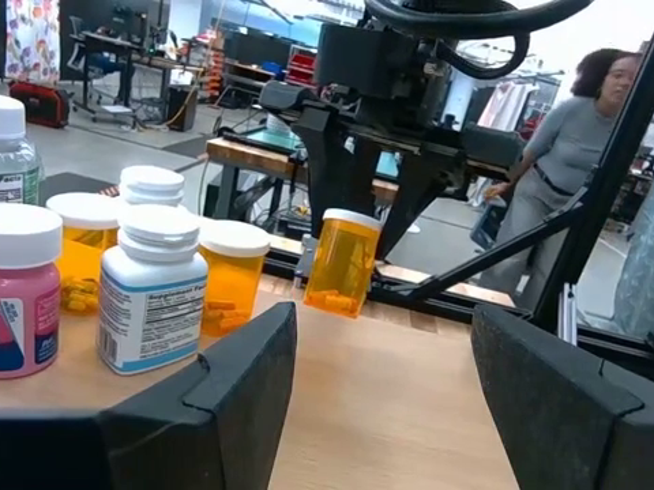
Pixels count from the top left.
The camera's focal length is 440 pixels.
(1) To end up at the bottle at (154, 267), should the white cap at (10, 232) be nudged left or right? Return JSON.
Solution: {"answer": "right"}
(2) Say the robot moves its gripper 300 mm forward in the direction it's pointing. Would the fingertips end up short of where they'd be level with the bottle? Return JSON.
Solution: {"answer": false}
